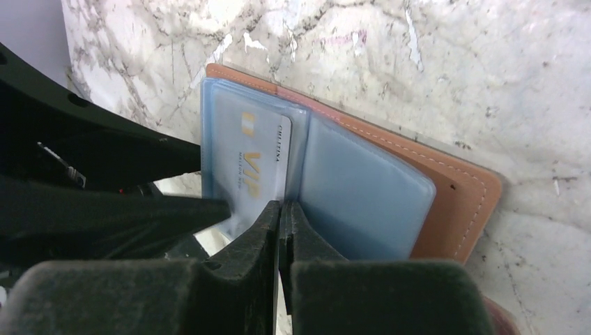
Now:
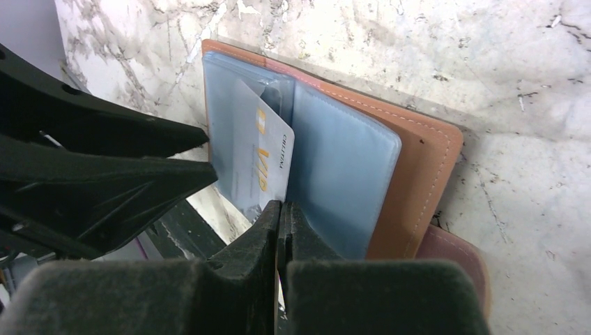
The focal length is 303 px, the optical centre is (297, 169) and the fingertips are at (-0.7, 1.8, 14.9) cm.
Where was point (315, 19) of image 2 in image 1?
[326, 63]
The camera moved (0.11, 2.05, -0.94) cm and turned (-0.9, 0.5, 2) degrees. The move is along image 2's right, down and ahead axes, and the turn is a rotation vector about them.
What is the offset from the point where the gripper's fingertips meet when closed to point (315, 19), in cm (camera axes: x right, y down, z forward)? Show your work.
Match in image 1: (326, 63)
Lens distortion: small
Without the rotation = (326, 63) rotated by (0.9, -0.5, -2) degrees = (320, 57)
Disparity in y = 57 - 19 = 38 px
Pixels from centre = 57 - 169 = -112 px
Depth = (focal length * move down - pixels from centre * move ahead) / disparity = (303 * 2.05 - (-112) * (-0.94)) / 38 = (621.15 - 105.28) / 38 = 515.87 / 38 = 13.6 cm
Right of the camera = (x - centre x) * depth / focal length = (315 - 297) * 13.6 / 303 = 0.8 cm
Down from the camera = (y - centre y) * depth / focal length = (19 - 169) * 13.6 / 303 = -6.7 cm
From the fingertips = (right, down, depth) - fingertips = (0.8, -6.7, 13.6) - (-0.7, 1.8, 14.9) = (1.5, -8.5, -1.3) cm
Would the fingertips close on that exact spot? no
